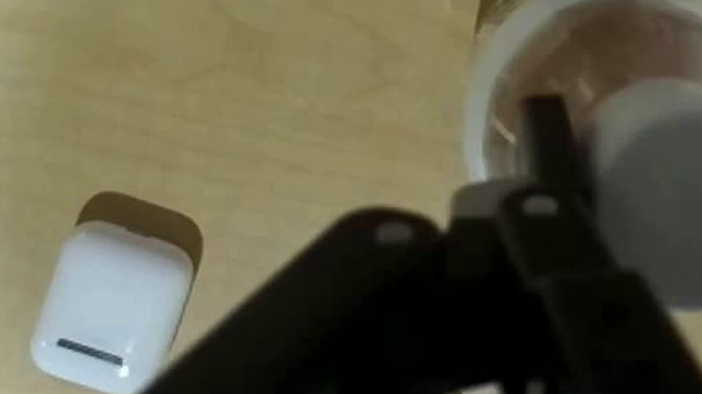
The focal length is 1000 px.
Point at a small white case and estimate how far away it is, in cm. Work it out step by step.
Position in the image: (121, 278)
Endpoints: (87, 387), (137, 234)
Size in the image = √((137 - 87)² + (387 - 234)²) = 161 px
Physical size ≈ 5.2 cm
Distance = focal length × physical size / size in the image = 1000 × 5.2 / 161 = 32.3 cm
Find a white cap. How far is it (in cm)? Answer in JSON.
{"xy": [691, 172], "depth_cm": 14.9}
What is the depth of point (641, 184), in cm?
14.8
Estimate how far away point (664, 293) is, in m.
0.145
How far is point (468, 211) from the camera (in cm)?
13.4
